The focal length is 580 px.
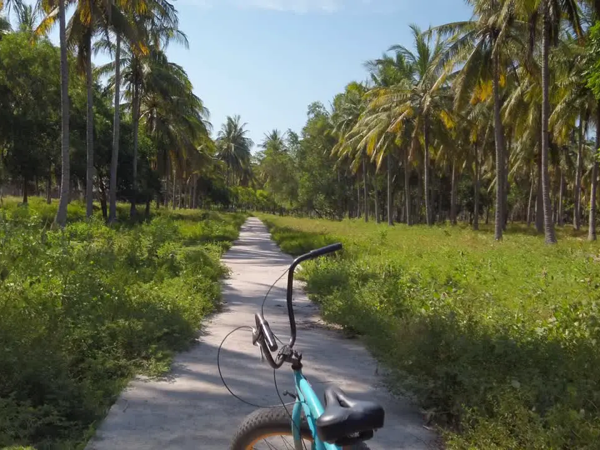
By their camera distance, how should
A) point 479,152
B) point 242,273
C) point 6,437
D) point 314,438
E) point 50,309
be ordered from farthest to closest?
point 479,152
point 242,273
point 50,309
point 6,437
point 314,438

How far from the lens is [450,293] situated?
857 centimetres

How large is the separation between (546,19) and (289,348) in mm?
19456

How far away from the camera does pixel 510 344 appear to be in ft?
16.5

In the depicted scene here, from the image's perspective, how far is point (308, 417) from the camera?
7.47 ft

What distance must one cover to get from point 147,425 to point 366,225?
3717 cm

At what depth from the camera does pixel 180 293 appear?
28.2ft

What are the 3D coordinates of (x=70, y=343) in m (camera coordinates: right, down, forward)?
(-2.22, 1.14, 5.53)

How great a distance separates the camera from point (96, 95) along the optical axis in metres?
32.1

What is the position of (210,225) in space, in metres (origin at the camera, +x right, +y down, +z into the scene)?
(-4.21, 0.04, 27.09)

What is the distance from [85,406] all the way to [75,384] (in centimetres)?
42

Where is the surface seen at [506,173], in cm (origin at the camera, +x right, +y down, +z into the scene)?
(1589, -397, 4540)

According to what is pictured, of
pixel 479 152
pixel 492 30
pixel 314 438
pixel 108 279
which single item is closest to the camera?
pixel 314 438

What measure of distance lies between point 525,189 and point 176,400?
5991 cm

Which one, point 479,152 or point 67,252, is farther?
point 479,152

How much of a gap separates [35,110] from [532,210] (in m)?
63.8

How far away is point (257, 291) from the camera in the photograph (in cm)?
1103

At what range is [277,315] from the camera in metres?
8.73

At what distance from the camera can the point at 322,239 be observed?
20.8m

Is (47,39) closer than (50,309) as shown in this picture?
No

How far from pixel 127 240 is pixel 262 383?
9163 mm

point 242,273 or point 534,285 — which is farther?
point 242,273

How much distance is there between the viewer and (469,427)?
12.7ft
